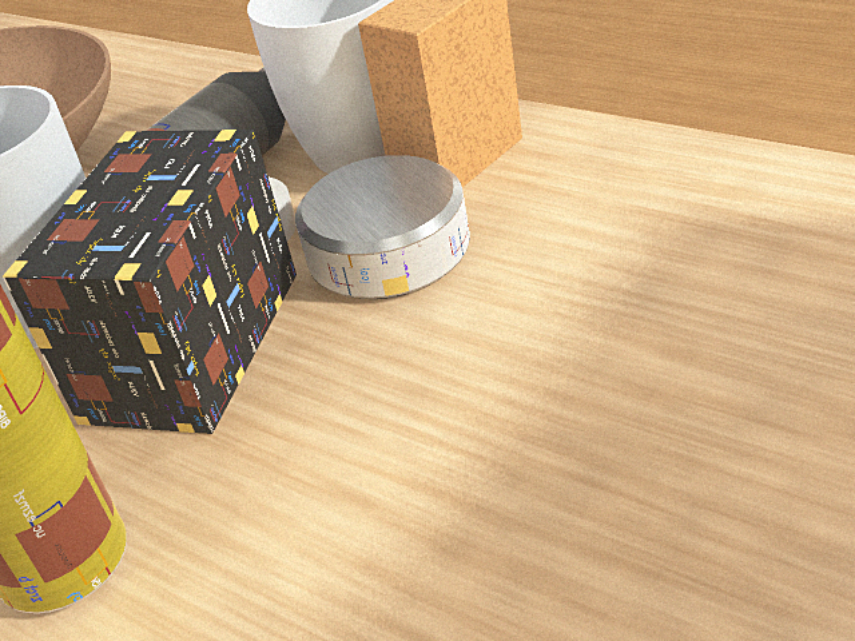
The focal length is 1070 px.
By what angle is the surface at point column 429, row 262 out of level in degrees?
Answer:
90 deg
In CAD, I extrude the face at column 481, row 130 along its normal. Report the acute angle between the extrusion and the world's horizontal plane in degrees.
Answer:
0 deg
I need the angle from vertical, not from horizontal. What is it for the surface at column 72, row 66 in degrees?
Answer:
37 deg
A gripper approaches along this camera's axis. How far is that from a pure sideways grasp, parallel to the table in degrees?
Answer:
39 deg
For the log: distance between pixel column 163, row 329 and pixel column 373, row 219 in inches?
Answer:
5.1 in
